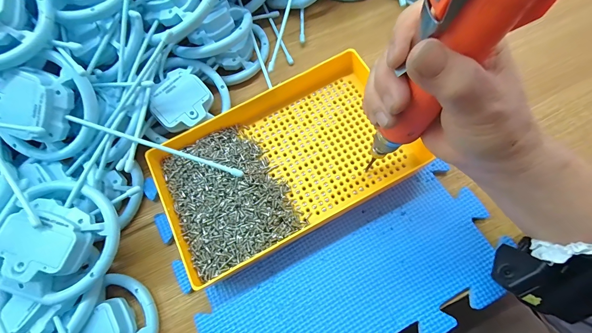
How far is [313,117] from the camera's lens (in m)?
0.318

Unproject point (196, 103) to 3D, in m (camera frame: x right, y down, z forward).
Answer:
(-0.109, -0.069, 0.318)

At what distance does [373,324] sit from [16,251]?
0.301 m

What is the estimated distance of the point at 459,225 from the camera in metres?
0.275

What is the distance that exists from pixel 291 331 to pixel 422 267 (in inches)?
5.15

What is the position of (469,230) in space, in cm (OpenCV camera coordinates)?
(16.4, 6.0, 27.3)

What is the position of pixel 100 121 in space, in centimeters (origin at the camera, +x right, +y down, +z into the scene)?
(-19.2, -4.5, 28.5)

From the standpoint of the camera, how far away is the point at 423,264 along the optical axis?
267 mm

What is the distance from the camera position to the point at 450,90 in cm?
13.4

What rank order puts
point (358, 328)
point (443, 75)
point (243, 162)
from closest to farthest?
point (443, 75) → point (358, 328) → point (243, 162)

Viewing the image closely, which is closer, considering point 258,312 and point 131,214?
point 258,312

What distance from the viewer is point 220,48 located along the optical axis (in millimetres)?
324

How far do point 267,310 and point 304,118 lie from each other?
195mm

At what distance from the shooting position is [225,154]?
0.295 meters

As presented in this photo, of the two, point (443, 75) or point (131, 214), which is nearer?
point (443, 75)

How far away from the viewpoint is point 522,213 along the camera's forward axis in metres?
0.206

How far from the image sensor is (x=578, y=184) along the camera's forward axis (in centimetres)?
17.7

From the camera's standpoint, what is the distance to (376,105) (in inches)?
7.19

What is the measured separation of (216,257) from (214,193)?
59 millimetres

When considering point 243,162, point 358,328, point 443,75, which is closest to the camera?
point 443,75

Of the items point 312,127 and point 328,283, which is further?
point 312,127

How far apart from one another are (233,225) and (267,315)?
8.7 cm

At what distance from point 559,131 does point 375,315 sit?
0.906 feet
